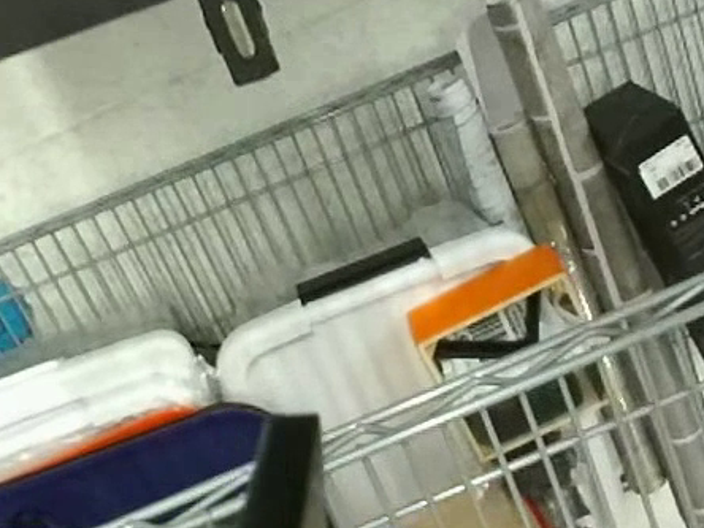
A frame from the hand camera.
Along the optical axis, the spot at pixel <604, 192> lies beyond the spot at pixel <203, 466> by 166 mm.
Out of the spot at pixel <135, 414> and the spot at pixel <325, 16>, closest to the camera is the spot at pixel <135, 414>.
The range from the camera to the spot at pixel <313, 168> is 1192 mm.
